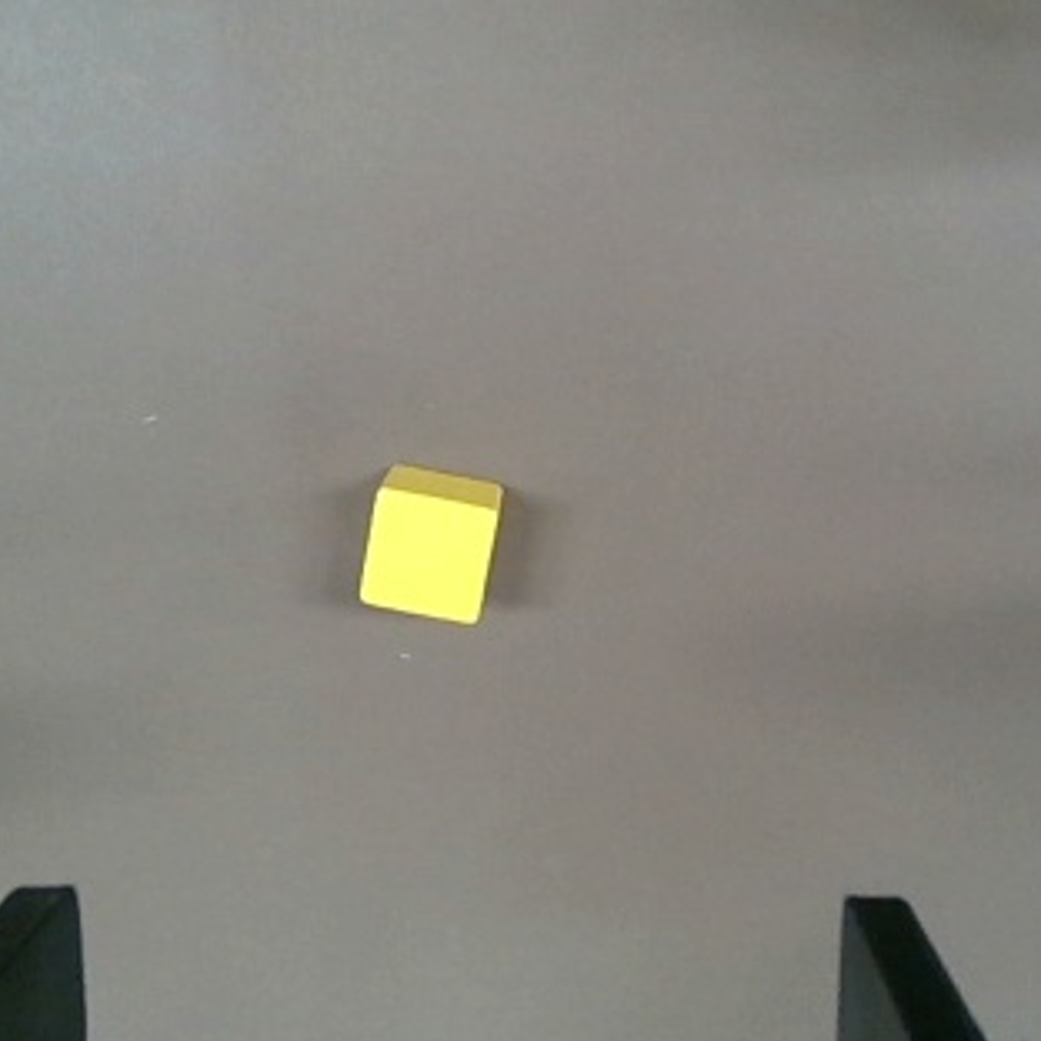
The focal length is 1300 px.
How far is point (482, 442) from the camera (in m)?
0.57
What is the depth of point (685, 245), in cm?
54.9
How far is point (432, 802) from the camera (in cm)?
59.8
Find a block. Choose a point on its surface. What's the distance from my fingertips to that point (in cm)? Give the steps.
Where the fingertips would meet: pixel (473, 929), depth ≈ 16.4 cm
Block: pixel (432, 552), depth ≈ 52.3 cm
Forward = object depth − fingertip depth = 52.3 − 16.4 = 35.9 cm
Right of the fingertips ≈ -4.0 cm
Down from the fingertips ≈ -2.2 cm
Straight-line distance = √(forward² + right² + down²) = √(35.9² + (-4.0)² + (-2.2)²) = 36.2 cm
